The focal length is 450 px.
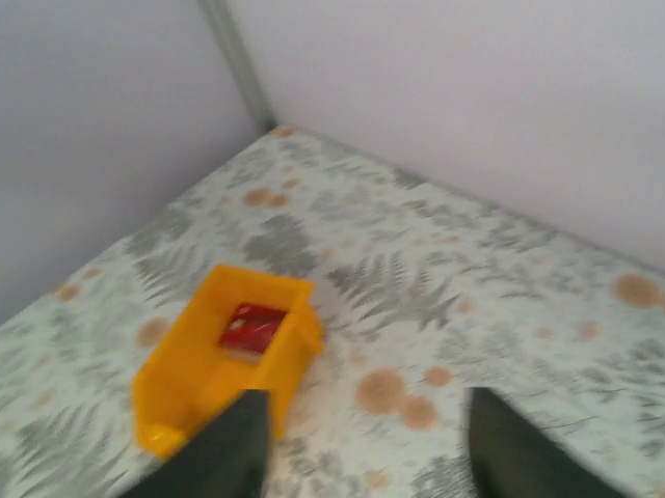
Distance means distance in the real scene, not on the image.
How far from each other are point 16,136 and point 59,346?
26.8cm

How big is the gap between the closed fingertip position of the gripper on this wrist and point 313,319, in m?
0.34

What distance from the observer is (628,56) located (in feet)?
1.04

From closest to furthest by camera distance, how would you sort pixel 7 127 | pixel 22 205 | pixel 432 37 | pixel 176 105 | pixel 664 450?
pixel 664 450
pixel 432 37
pixel 7 127
pixel 22 205
pixel 176 105

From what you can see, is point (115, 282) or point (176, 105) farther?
point (176, 105)

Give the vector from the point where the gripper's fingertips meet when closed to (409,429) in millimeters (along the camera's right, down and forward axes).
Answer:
(59, 123, 290)

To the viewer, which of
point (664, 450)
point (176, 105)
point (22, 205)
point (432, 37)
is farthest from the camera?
point (176, 105)

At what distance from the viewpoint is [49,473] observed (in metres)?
0.45

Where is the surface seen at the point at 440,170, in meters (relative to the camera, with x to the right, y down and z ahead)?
(0.140, -0.101, 0.570)

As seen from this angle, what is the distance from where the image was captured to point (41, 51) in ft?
1.86

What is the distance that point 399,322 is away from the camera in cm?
45.9

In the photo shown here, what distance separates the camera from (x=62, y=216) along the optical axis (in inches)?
25.85

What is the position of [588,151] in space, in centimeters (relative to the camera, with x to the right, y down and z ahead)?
(23.7, -9.0, 39.5)

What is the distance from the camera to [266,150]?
0.75 m

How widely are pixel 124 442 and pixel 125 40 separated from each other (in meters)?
0.51

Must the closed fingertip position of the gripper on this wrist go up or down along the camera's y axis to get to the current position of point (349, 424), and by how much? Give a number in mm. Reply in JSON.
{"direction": "down", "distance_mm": 125}

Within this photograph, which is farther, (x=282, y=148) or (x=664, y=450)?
(x=282, y=148)

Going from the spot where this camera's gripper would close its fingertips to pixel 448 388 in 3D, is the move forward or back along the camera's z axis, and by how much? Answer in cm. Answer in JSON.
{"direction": "forward", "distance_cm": 30.3}

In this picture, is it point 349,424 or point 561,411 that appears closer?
point 561,411

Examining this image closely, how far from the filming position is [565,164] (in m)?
0.42

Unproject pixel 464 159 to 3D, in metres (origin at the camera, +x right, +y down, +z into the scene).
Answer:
(0.159, -0.107, 0.522)

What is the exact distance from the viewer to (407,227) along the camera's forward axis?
0.55m

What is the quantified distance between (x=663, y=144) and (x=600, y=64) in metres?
0.08

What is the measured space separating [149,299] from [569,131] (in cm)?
51.8

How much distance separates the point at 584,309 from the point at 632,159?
0.474ft

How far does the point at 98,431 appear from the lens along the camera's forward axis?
0.47m

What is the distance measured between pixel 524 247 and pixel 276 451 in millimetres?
329
